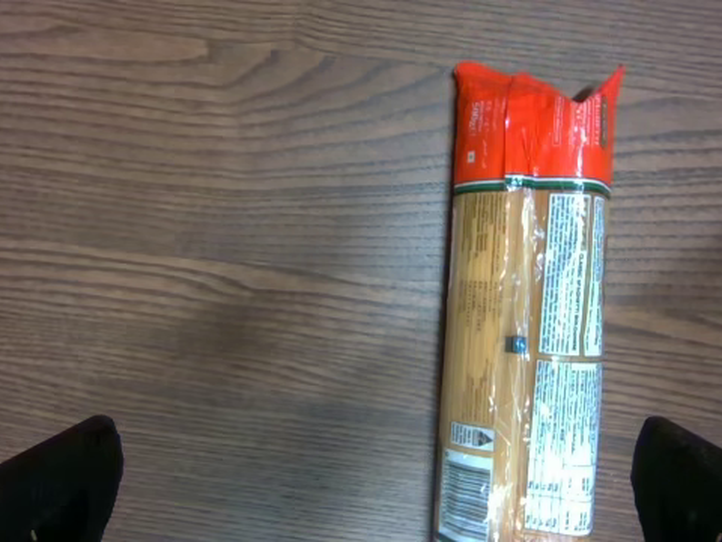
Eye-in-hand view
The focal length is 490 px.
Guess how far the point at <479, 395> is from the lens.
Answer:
Roughly 23.4 cm
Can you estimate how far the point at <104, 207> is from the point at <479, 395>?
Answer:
Roughly 22.7 cm
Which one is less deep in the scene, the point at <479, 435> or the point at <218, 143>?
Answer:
The point at <479, 435>
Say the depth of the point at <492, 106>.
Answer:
Roughly 24.4 cm
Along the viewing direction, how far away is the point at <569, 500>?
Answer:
Roughly 22.4 cm
